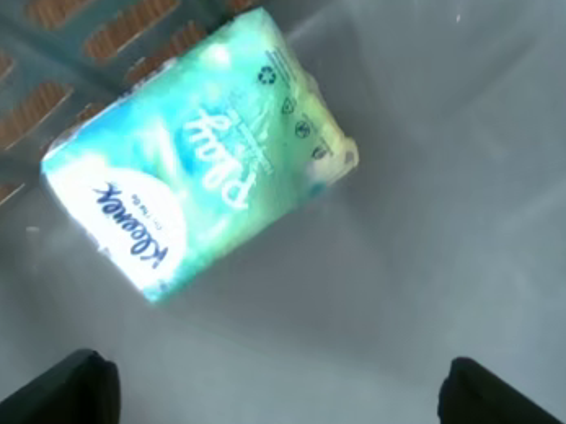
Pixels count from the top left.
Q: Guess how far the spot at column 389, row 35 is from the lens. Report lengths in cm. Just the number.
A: 16.9
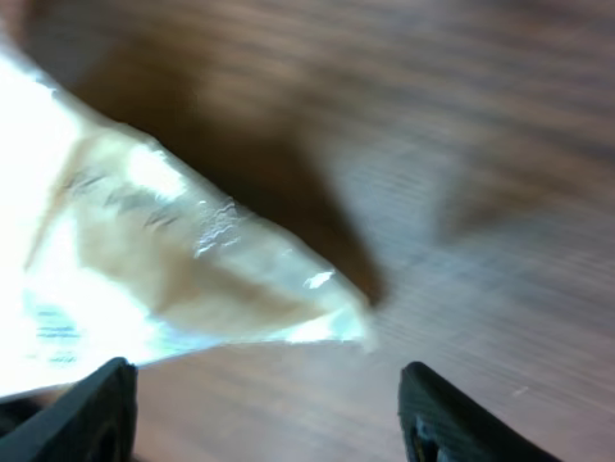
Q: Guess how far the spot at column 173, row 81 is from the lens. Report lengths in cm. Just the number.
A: 11.2
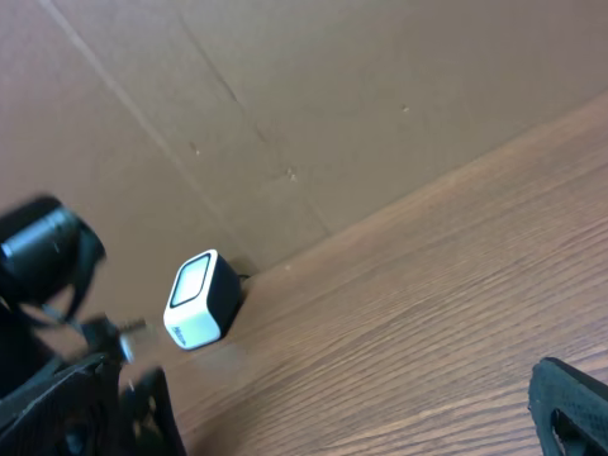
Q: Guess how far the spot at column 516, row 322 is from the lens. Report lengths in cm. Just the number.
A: 30.8
